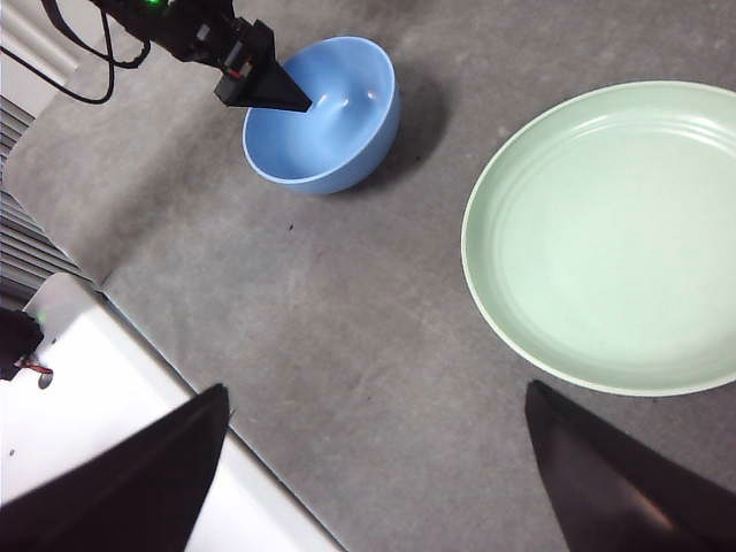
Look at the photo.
[INFO] shift to point the jaws at the bowl at 329,114: left 4.2 cm, up 3.8 cm
[INFO] fingertip plane to the plate at 608,230: 21.2 cm
[INFO] the bowl at 329,114 offset from the jaw tips along pointing direction: 37.5 cm
[INFO] the plate at 608,230 L/R of the jaws: right
